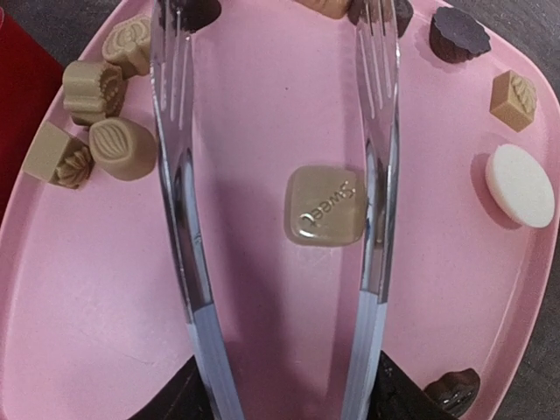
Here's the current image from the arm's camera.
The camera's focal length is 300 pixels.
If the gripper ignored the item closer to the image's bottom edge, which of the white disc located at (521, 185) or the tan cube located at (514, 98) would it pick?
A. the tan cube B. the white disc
A
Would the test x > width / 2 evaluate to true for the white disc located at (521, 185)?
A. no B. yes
B
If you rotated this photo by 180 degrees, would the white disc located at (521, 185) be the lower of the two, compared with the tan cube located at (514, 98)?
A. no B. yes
A
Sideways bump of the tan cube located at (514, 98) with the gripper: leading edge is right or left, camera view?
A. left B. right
B
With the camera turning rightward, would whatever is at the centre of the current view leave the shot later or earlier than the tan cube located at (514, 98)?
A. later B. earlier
B
